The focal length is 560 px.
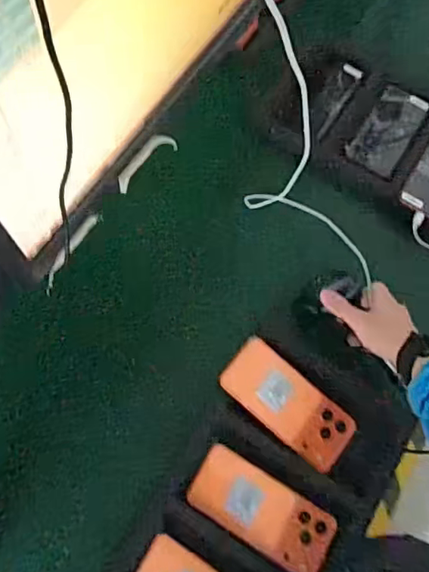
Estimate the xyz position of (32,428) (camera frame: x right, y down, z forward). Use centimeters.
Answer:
(-21.1, 16.2, 65.9)

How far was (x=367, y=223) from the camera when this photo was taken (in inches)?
34.95

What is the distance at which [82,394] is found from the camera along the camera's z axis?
0.698m

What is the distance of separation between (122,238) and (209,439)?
0.271 meters

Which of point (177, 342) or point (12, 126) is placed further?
point (177, 342)

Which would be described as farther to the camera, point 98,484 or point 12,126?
point 98,484

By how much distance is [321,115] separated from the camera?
89.9 cm

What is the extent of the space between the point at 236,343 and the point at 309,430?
0.133 metres

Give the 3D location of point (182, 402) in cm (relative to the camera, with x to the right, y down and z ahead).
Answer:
(-4.2, 14.3, 73.1)

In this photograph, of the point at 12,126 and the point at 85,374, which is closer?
the point at 12,126

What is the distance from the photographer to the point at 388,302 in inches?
28.16

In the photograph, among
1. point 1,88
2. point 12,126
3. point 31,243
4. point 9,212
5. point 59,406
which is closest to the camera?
point 1,88

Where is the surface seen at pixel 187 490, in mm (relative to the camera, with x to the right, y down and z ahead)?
(-36, 241, 716)

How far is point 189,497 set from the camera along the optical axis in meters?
0.715

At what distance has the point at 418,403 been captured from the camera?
0.591 metres

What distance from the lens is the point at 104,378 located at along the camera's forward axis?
28.11 inches

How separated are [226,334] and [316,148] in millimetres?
348

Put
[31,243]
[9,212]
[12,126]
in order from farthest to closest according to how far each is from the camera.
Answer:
[31,243] → [9,212] → [12,126]

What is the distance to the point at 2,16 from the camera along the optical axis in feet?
0.610

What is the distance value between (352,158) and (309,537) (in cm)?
53.4

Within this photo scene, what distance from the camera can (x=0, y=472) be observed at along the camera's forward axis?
632 millimetres

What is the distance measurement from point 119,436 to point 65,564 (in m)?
0.142

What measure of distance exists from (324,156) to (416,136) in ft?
0.467
